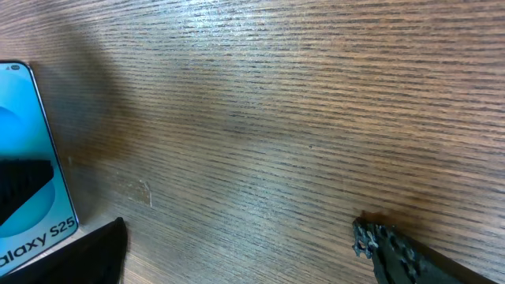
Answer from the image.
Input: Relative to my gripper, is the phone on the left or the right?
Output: Left.
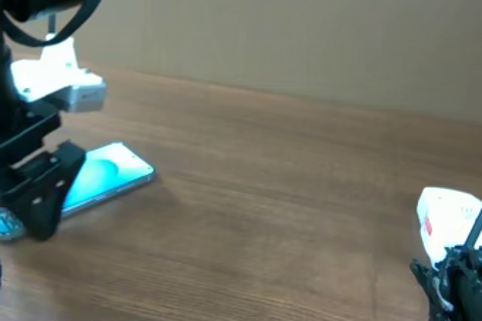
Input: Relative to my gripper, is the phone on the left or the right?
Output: Left.
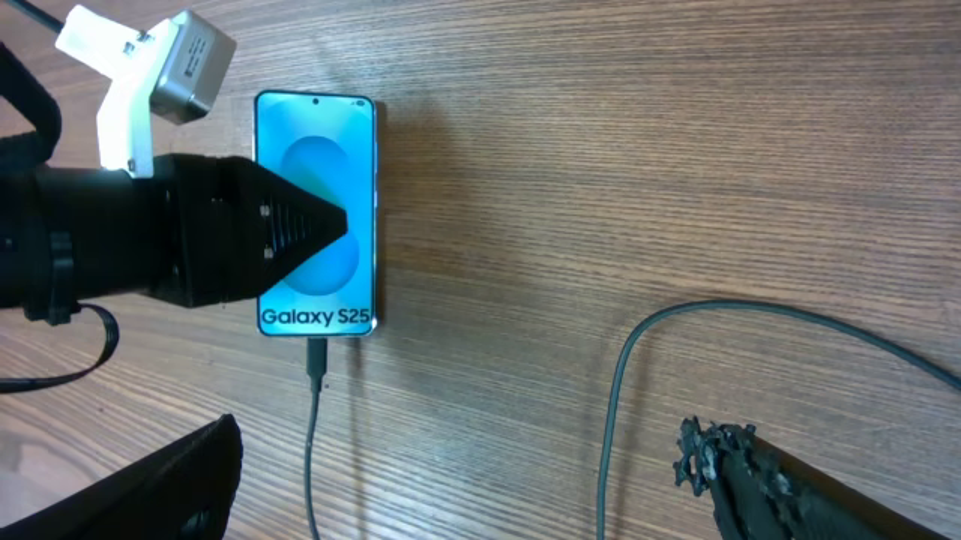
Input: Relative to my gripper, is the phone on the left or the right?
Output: Left.
